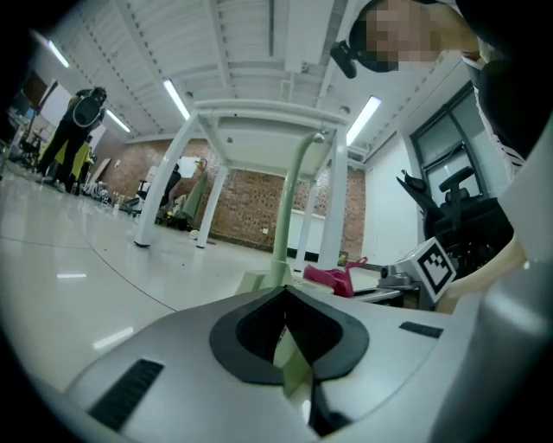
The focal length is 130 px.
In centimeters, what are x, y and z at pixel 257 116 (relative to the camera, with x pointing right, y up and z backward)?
(-10.9, 48.3, -50.2)

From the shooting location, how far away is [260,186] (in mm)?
2725

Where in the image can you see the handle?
(289, 208)

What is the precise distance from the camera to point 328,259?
0.395m

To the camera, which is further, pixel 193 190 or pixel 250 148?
pixel 193 190

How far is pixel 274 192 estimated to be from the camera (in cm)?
271.6

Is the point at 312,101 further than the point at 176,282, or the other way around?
the point at 312,101

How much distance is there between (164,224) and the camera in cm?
201.3

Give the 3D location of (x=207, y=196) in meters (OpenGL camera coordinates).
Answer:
(-1.619, 0.536, -2.619)

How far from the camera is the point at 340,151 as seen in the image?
0.468m

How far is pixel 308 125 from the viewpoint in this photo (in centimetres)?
51.0

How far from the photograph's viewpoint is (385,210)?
2.110 meters

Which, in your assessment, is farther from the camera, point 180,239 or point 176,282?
point 180,239

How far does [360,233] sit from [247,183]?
2.729 m

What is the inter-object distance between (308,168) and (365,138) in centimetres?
283.2

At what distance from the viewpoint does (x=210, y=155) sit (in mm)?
2819

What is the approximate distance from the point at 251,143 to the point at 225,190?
2.262 meters

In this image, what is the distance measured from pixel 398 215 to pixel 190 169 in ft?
13.052
